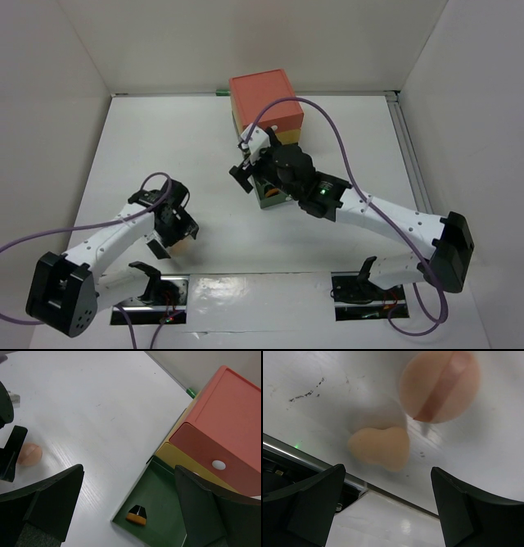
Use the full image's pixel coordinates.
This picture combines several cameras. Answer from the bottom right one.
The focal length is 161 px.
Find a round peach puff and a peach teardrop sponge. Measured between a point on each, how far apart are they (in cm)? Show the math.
Round peach puff: pixel (440, 385), depth ~ 11.3 cm
Peach teardrop sponge: pixel (379, 449), depth ~ 13.1 cm
Gap in the image plane ~ 6.4 cm
Depth gap = 13.1 - 11.3 = 1.8 cm
Straight-line distance = sqrt(gap in the image plane**2 + depth gap**2) = sqrt(6.4**2 + 1.8**2) = 6.6 cm
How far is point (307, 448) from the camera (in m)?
0.17
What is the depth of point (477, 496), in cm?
7.6
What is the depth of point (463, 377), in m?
0.11
